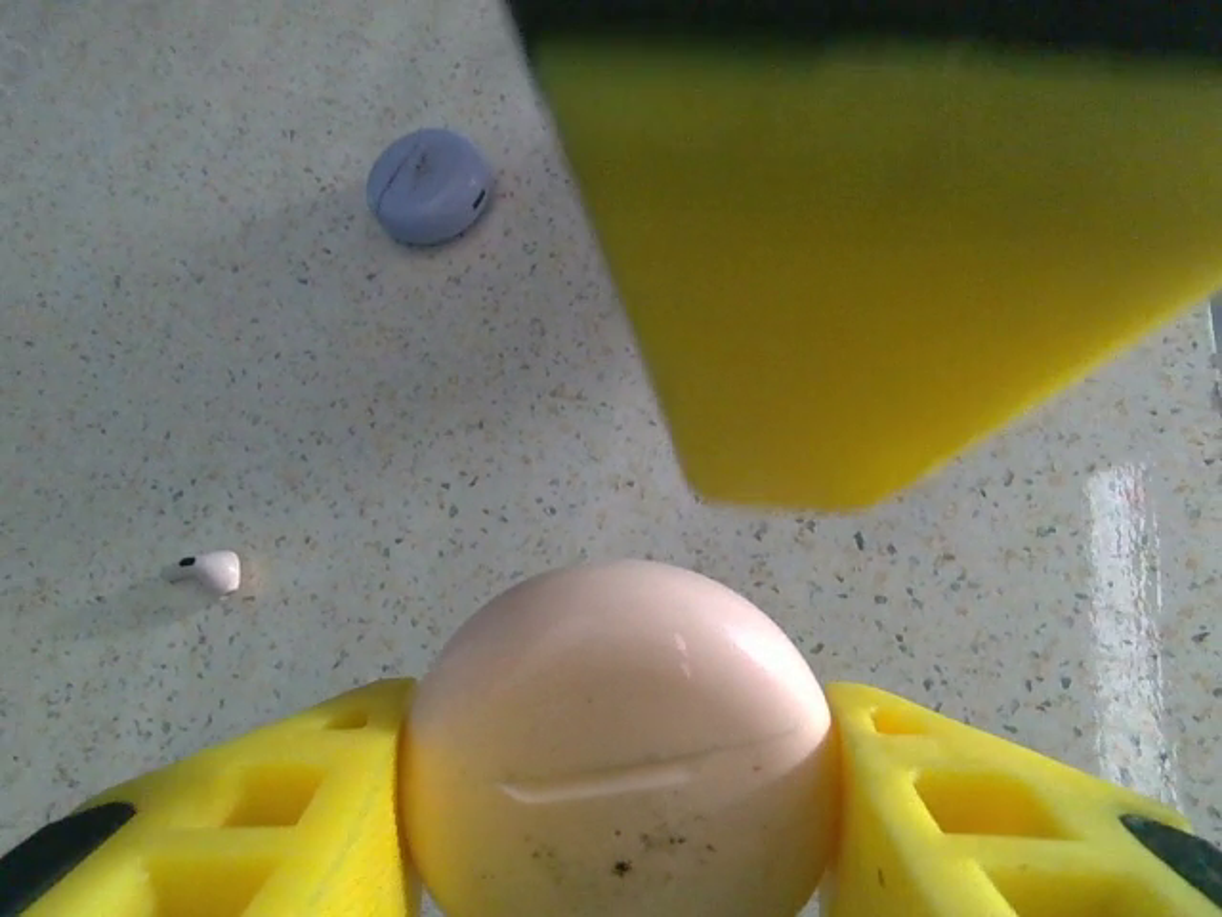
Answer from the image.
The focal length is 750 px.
Q1. Range to the round pale pink charging case at (619, 747)?
A1. It's 7.3 cm away.

Q2. The lilac round case at (428, 186) from the round pale pink charging case at (619, 747), distance?
A2. ~25.8 cm

Q3. What gripper opening do I need for the lilac round case at (428, 186)?
A3. Just about 4.8 cm.

Q4. Depth of the lilac round case at (428, 186) from the viewer?
A4. 28.3 cm from the camera.

